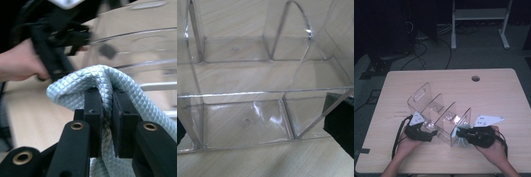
[request] how far away is the rack near (244, 122) from the camera in this shot
[reply] 14.6 cm
[request] how far away is the spot at pixel (255, 32) from the camera in this shot
[reply] 23.4 cm
[request] how far away is the spot at pixel (254, 35) from the camera in this shot
[reply] 23.0 cm
[request] how far away is the spot at pixel (199, 54) from the camera in this shot
[reply] 18.8 cm
[request] how far away is the spot at pixel (259, 18) from the camera in this shot
[reply] 26.1 cm
